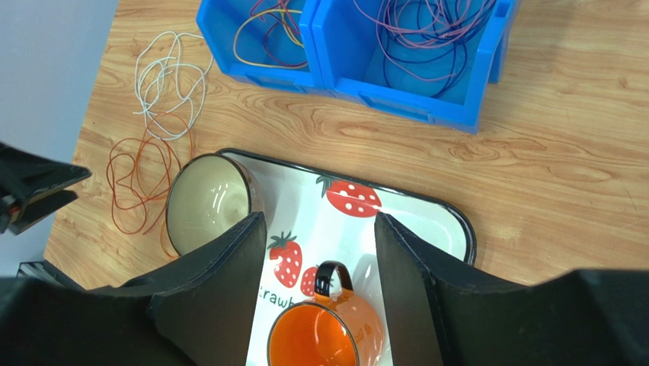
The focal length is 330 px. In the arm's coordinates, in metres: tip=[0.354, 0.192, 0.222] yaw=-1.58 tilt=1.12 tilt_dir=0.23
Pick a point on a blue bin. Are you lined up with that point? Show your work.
Blue bin: at (350, 53)
Going straight down, the gripper lands at: (411, 231)
Error right in the picture ≈ -0.041 m
Error up in the picture ≈ 0.180 m
Picture right, in the arm's axes = (cos(yaw), sin(yaw)) = (cos(-1.58), sin(-1.58)) = (-0.009, -1.000)
Picture up, in the arm's axes = (-sin(yaw), cos(yaw)) = (1.000, -0.009)
Move = error right × picture right + error up × picture up = -0.041 × (-0.009, -1.000) + 0.180 × (1.000, -0.009) = (0.180, 0.039) m
New position = tip + move = (0.354, 0.192) + (0.180, 0.039) = (0.534, 0.231) m
Length of the move = √(0.180² + 0.039²) = 0.184 m
Lined up (within 0.02 m)? 0.184 ≥ 0.02, so no
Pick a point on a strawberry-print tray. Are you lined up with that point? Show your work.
Strawberry-print tray: at (323, 205)
Going straight down, the gripper lands at: (411, 231)
Error right in the picture ≈ -0.098 m
Error up in the picture ≈ 0.032 m
Picture right, in the arm's axes = (cos(yaw), sin(yaw)) = (cos(-1.58), sin(-1.58)) = (-0.009, -1.000)
Picture up, in the arm's axes = (-sin(yaw), cos(yaw)) = (1.000, -0.009)
Move = error right × picture right + error up × picture up = -0.098 × (-0.009, -1.000) + 0.032 × (1.000, -0.009) = (0.033, 0.098) m
New position = tip + move = (0.354, 0.192) + (0.033, 0.098) = (0.387, 0.290) m
Length of the move = √(0.033² + 0.098²) = 0.103 m
Lined up (within 0.02 m)? 0.103 ≥ 0.02, so no
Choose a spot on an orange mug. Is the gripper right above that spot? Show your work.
Orange mug: at (327, 329)
Going straight down, the gripper lands at: (411, 231)
Error right in the picture ≈ -0.091 m
Error up in the picture ≈ -0.102 m
Picture right, in the arm's axes = (cos(yaw), sin(yaw)) = (cos(-1.58), sin(-1.58)) = (-0.009, -1.000)
Picture up, in the arm's axes = (-sin(yaw), cos(yaw)) = (1.000, -0.009)
Move = error right × picture right + error up × picture up = -0.091 × (-0.009, -1.000) + (-0.102) × (1.000, -0.009) = (-0.101, 0.092) m
New position = tip + move = (0.354, 0.192) + (-0.101, 0.092) = (0.253, 0.284) m
Length of the move = √((-0.101)² + 0.092²) = 0.137 m
Lined up (within 0.02 m)? 0.137 ≥ 0.02, so no
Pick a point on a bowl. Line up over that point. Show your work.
Bowl: at (215, 197)
Going straight down, the gripper lands at: (411, 231)
Error right in the picture ≈ -0.242 m
Error up in the picture ≈ 0.047 m
Picture right, in the arm's axes = (cos(yaw), sin(yaw)) = (cos(-1.58), sin(-1.58)) = (-0.009, -1.000)
Picture up, in the arm's axes = (-sin(yaw), cos(yaw)) = (1.000, -0.009)
Move = error right × picture right + error up × picture up = -0.242 × (-0.009, -1.000) + 0.047 × (1.000, -0.009) = (0.049, 0.242) m
New position = tip + move = (0.354, 0.192) + (0.049, 0.242) = (0.403, 0.434) m
Length of the move = √(0.049² + 0.242²) = 0.247 m
Already lined up (within 0.02 m)? 0.247 ≥ 0.02, so no
